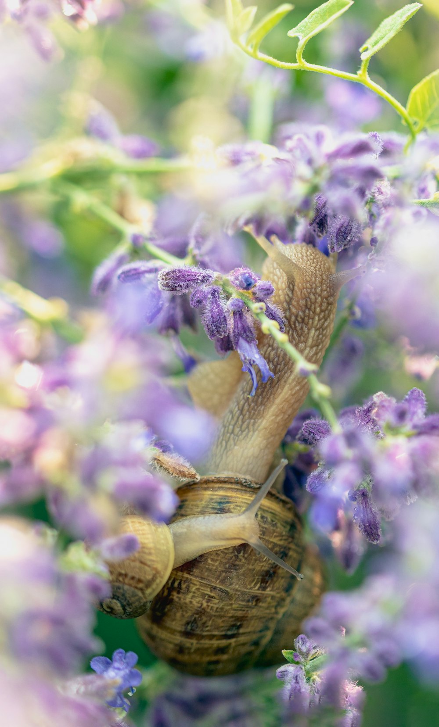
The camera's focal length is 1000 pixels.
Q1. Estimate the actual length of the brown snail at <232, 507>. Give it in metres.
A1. 0.069

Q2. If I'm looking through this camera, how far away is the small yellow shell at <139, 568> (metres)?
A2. 0.150

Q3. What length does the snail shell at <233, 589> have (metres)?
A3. 0.031

